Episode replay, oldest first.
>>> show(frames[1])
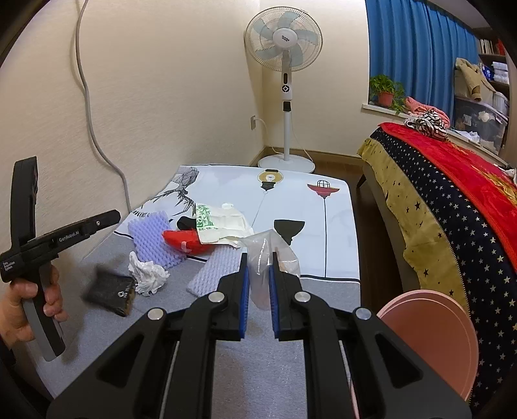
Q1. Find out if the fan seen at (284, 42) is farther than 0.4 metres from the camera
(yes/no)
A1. Yes.

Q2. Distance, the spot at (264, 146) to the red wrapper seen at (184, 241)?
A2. 1.372 metres.

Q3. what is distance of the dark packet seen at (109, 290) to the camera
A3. 0.226 metres.

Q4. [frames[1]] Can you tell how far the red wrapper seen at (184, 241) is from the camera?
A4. 0.274 metres.

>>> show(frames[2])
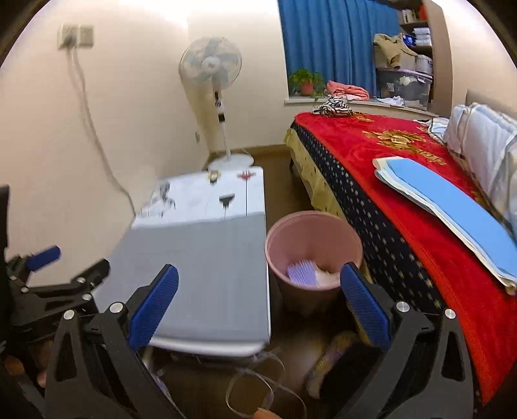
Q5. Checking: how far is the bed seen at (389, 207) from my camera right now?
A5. 0.350 metres.

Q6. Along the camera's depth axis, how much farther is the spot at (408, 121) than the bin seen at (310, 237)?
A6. 0.436 metres.

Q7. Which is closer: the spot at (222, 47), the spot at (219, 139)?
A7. The spot at (222, 47).

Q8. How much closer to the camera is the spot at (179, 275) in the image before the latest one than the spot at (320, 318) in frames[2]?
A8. 0.306 metres.

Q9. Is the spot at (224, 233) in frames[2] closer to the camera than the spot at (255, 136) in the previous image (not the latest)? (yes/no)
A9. Yes.

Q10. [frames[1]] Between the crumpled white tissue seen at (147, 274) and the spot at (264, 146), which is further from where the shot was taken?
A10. The spot at (264, 146).

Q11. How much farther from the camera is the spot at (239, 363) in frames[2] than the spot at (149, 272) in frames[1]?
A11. 0.247 metres.

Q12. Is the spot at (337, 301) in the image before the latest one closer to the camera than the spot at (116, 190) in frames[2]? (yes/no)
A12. Yes.

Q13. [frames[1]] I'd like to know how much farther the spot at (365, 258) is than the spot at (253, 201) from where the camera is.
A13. 0.303 metres.

